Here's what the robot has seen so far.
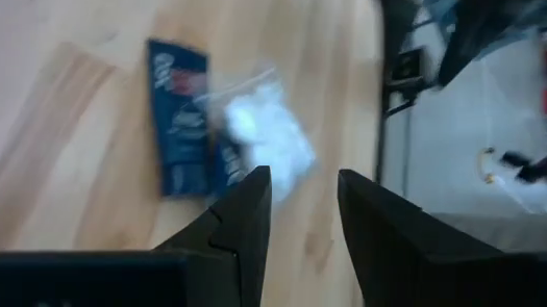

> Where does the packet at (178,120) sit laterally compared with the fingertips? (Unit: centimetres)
left 6.9 centimetres
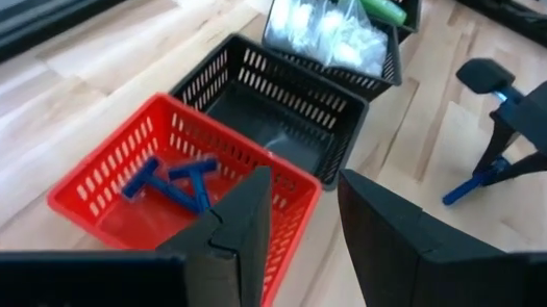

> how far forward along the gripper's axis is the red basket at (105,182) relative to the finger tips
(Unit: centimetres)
12.2 centimetres
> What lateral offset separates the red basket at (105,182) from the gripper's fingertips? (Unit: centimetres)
left 13.7 centimetres
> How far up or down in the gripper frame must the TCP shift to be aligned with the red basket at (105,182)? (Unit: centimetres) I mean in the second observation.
down 7.2 centimetres
